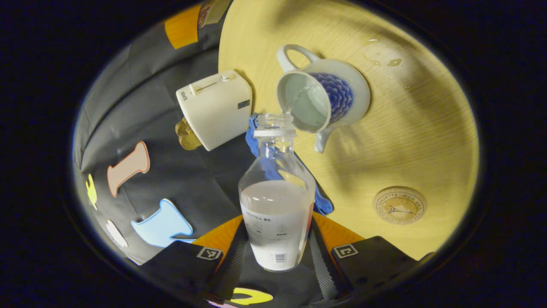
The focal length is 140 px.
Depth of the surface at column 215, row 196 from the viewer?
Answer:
39.3 cm
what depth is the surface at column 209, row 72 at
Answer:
41.1 cm
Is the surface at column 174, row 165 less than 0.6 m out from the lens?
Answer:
yes
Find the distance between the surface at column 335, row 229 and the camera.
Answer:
9.3 cm
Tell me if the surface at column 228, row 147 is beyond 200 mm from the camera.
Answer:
yes
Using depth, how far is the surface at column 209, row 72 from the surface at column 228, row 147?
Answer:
37.9 cm
